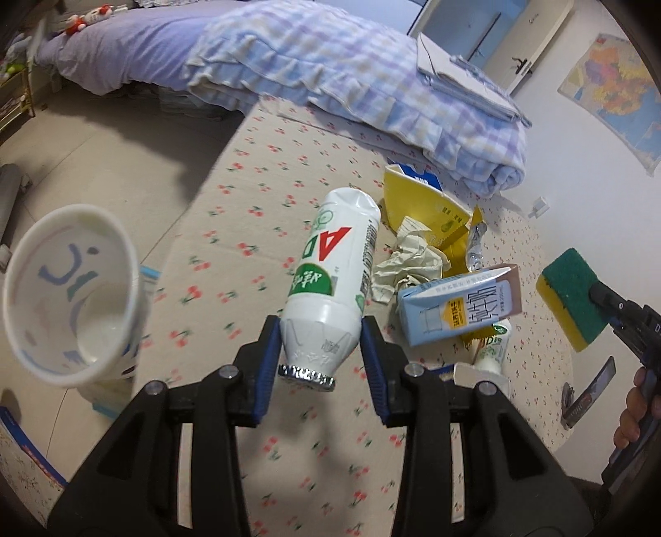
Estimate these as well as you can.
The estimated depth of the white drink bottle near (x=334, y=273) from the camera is 4.6 inches.
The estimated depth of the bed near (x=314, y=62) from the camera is 12.9 inches.
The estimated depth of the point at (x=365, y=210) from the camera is 5.6 inches.
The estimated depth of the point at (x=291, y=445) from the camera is 6.0 inches.
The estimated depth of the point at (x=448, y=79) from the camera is 11.9 inches.
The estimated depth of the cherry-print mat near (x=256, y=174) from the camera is 10.7 inches.
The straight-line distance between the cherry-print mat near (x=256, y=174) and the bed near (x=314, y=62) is 9.6 inches.
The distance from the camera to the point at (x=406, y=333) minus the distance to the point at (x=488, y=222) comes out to -8.6 inches.
